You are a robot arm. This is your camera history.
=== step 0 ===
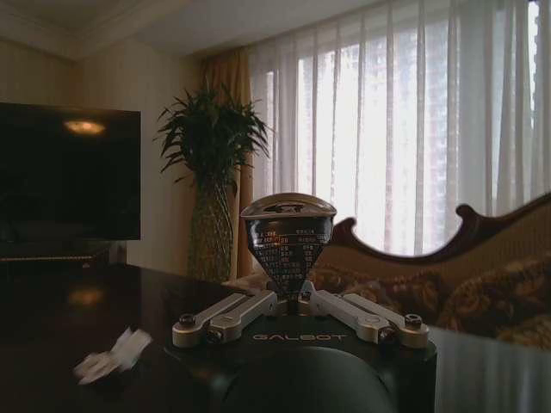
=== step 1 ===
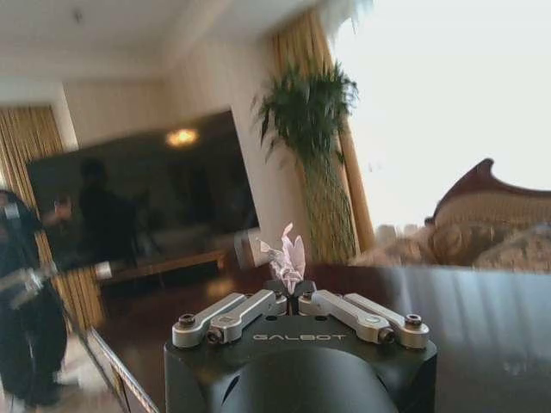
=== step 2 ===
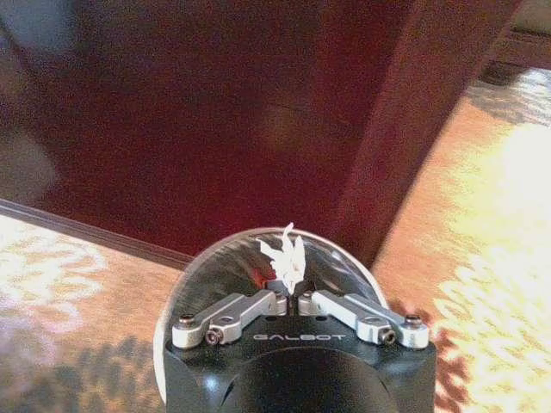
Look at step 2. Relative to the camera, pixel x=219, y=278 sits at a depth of 39 centimetres.
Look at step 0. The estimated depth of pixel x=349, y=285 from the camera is 151 centimetres.
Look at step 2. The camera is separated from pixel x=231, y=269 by 40 centimetres.
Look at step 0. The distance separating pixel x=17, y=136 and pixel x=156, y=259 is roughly 130 centimetres.
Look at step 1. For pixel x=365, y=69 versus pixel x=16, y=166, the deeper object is pixel x=16, y=166.
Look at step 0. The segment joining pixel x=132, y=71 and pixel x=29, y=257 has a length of 151 centimetres.
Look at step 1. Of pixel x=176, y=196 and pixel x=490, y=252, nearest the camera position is pixel x=490, y=252.
